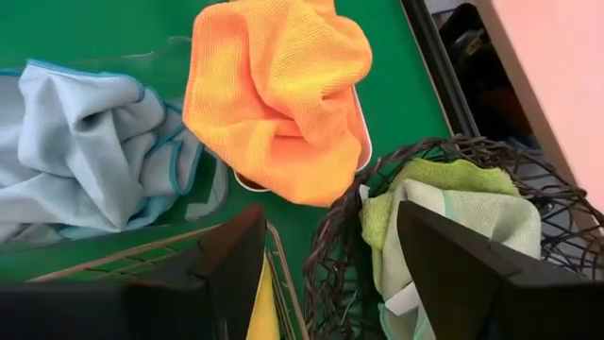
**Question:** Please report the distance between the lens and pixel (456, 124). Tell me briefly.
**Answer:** About 39.5 cm.

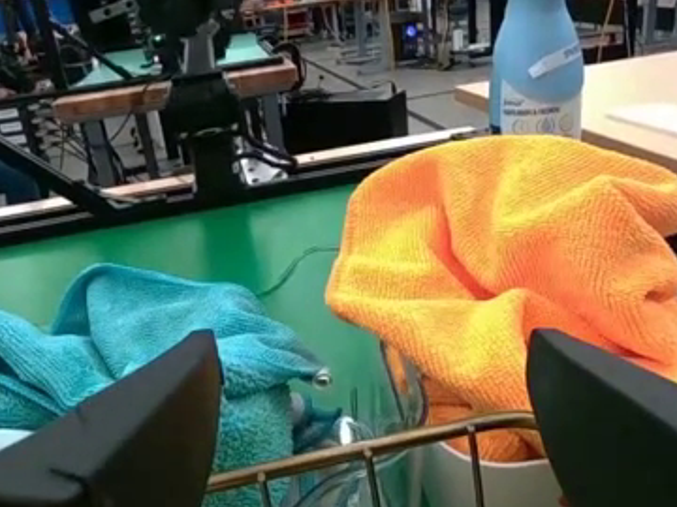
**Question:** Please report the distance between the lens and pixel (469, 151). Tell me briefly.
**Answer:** About 29.8 cm.

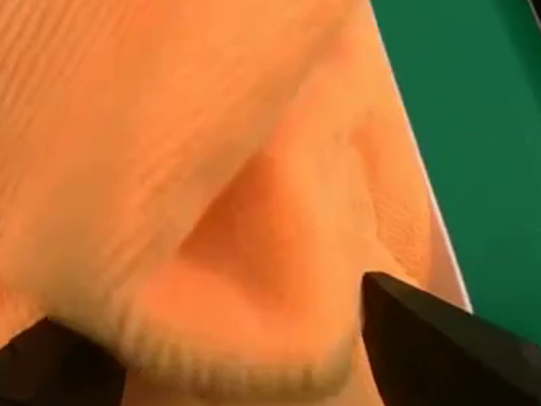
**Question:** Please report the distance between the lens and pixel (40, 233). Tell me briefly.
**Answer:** About 7.5 cm.

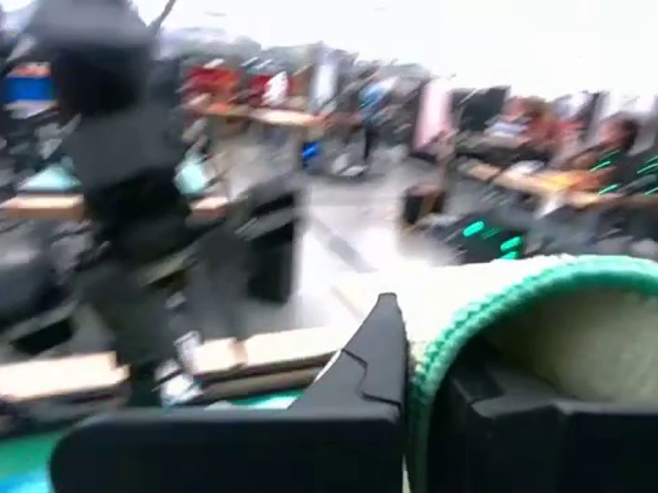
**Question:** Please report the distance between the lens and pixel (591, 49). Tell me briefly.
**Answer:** About 376.7 cm.

